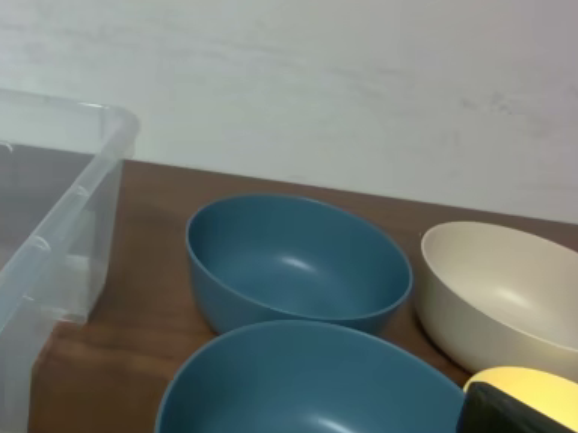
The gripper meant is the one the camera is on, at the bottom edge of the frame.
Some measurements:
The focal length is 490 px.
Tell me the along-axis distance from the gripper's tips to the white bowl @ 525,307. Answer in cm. 30.3 centimeters.
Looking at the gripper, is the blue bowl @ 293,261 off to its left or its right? Right.
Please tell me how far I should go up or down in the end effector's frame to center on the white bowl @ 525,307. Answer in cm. 16.5 centimeters down.
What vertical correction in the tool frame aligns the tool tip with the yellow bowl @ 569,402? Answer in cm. 14.0 centimeters down.
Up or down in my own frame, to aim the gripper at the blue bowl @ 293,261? Down.
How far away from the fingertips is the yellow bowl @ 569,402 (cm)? 29.8 centimeters.
